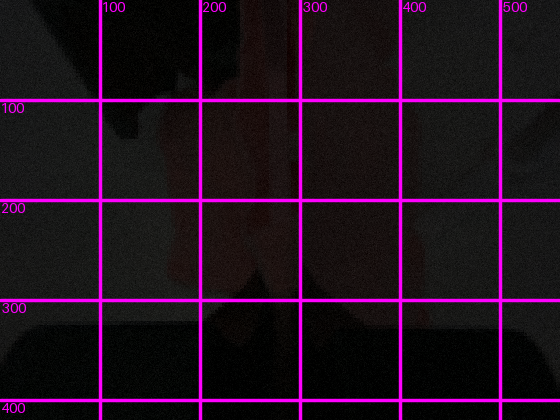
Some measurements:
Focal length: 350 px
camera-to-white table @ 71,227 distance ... 47.8 centimeters
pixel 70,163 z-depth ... 50.2 centimeters
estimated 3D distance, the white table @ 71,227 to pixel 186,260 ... 19.7 centimeters
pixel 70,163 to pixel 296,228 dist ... 51.4 centimeters
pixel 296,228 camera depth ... 10.9 centimeters
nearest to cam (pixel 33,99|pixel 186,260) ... pixel 186,260
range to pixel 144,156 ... 47.8 centimeters
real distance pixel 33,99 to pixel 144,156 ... 23.9 centimeters
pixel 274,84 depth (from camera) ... 12.2 centimeters
